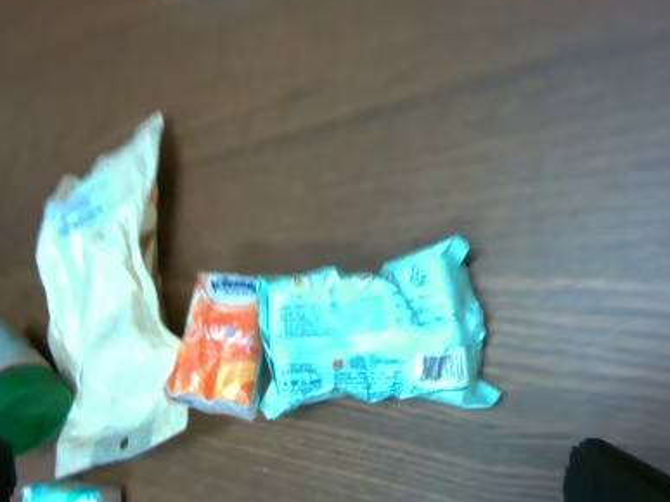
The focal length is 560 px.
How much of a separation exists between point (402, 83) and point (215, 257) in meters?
0.161

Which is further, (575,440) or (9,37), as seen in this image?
(9,37)

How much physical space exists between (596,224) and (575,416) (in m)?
0.090

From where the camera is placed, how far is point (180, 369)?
289 millimetres

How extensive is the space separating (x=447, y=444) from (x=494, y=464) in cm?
2.4

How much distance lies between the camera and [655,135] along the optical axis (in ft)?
0.886

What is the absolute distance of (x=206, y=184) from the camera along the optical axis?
384mm

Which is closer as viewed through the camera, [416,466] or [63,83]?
[416,466]

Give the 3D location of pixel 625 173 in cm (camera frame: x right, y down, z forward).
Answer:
(13.6, -3.6, 27.3)

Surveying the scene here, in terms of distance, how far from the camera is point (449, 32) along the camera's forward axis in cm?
32.5

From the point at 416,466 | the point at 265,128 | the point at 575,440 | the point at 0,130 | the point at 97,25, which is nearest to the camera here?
the point at 575,440

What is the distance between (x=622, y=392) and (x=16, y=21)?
0.589 meters

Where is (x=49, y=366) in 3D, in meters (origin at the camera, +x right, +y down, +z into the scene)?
(-0.211, 0.085, 0.400)

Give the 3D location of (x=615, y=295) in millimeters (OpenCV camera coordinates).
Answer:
(128, 20, 265)

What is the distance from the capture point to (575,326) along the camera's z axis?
0.270 metres

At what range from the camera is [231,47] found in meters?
0.396

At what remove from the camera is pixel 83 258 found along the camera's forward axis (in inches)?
15.02

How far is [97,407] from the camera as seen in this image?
373 mm

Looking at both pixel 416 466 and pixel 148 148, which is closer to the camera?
pixel 416 466

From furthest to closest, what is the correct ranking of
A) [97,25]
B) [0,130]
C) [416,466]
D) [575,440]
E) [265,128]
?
1. [0,130]
2. [97,25]
3. [265,128]
4. [416,466]
5. [575,440]

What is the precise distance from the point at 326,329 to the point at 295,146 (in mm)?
127

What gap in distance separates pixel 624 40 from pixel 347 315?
7.57 inches

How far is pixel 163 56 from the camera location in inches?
16.73
